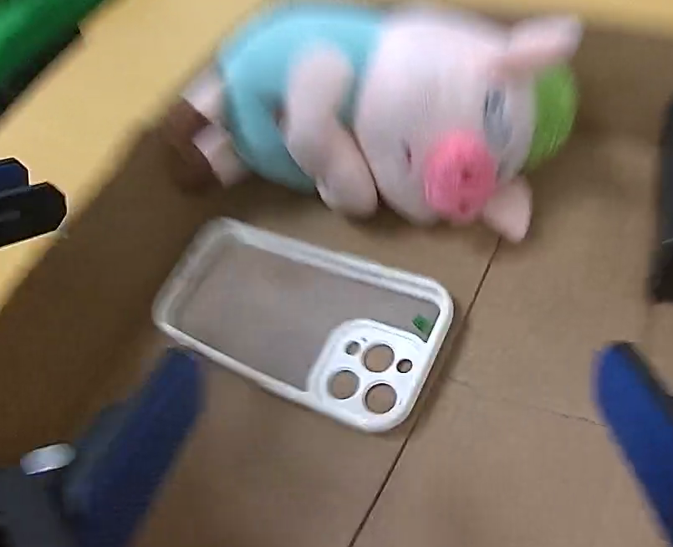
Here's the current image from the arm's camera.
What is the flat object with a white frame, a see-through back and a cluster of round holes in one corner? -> It is a phone case.
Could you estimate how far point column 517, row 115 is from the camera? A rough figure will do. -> 8 in.
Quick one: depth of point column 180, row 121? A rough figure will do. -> 10 in.
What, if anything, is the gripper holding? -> Nothing
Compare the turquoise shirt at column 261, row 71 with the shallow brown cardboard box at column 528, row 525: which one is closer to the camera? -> The shallow brown cardboard box.
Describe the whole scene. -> A stuffed pig lies on its side in a cardboard box, next to a phone case with a white frame. Dark blue gripper fingers reach in from the edges, and a yellowish surface shows beyond the box.
